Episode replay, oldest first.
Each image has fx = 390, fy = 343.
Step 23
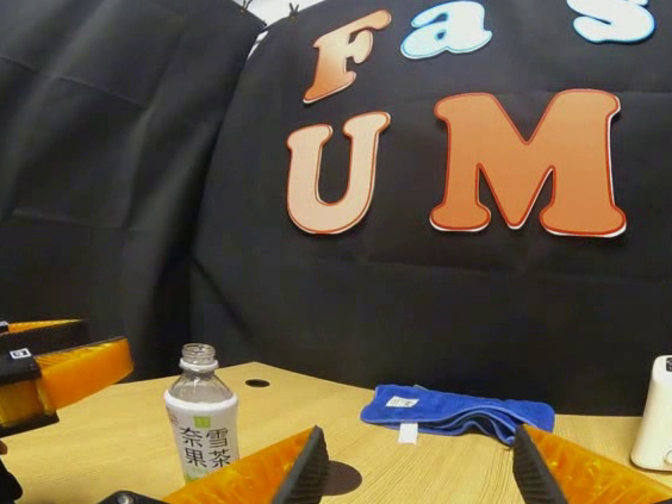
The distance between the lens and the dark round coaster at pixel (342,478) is 392 millimeters.
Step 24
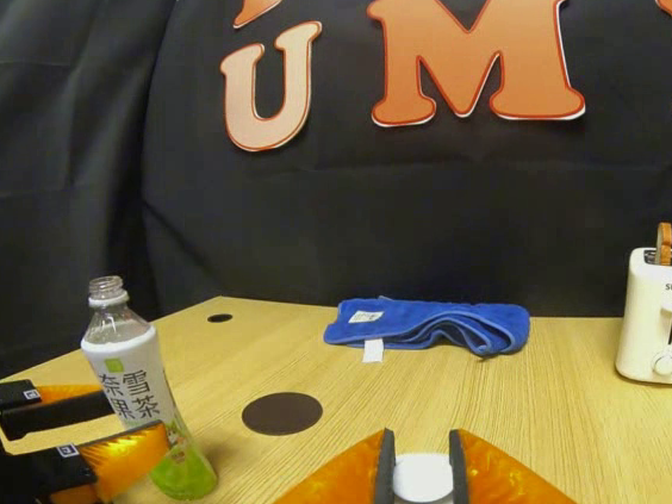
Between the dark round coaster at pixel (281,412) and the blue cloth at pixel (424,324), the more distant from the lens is the blue cloth.
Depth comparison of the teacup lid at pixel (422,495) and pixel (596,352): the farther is pixel (596,352).
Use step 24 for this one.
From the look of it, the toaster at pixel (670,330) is 274 millimeters from the camera.
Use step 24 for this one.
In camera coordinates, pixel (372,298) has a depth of 744 millimeters.
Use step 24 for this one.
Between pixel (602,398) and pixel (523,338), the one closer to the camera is pixel (602,398).
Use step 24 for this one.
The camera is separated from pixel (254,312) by 820 millimeters.
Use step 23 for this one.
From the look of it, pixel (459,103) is 726 millimeters from the camera.
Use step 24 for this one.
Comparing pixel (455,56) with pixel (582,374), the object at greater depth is pixel (455,56).
